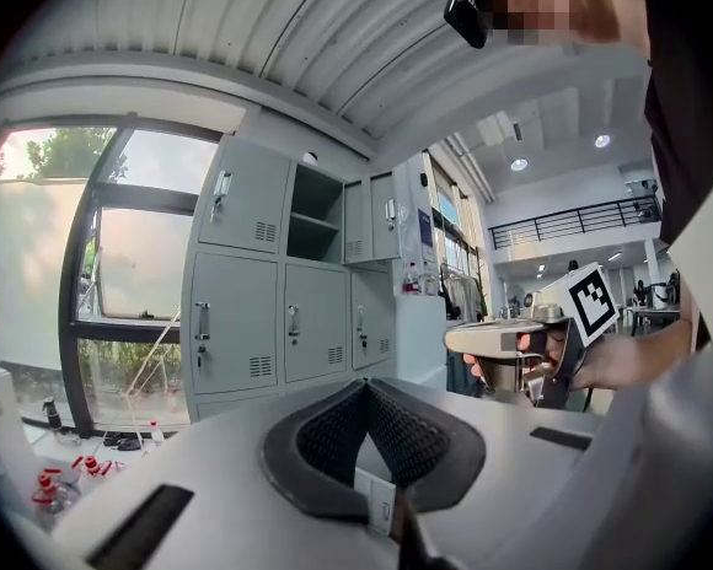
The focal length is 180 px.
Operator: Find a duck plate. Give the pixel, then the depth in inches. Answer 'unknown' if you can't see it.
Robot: unknown
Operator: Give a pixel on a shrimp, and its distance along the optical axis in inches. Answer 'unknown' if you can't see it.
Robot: unknown
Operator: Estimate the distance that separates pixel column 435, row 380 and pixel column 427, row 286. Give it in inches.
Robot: 25.1
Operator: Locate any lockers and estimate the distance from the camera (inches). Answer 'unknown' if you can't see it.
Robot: column 291, row 324, 24.7 inches
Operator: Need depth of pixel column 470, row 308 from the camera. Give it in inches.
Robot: 99.9
